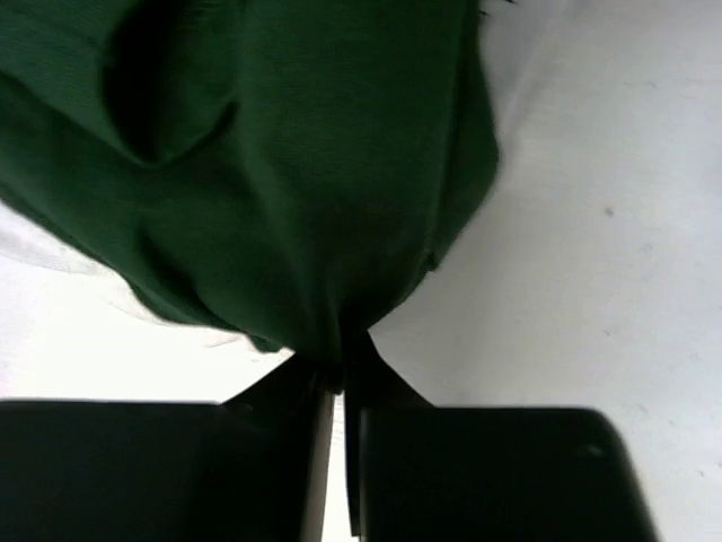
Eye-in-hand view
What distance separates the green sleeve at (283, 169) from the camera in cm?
10.9 centimetres.
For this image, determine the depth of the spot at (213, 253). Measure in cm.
12.5 centimetres.
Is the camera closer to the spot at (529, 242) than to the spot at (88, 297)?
Yep.
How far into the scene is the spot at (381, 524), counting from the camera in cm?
2.9 centimetres.
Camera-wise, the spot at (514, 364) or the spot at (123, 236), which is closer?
The spot at (123, 236).
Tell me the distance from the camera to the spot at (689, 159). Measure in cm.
11.0 centimetres.
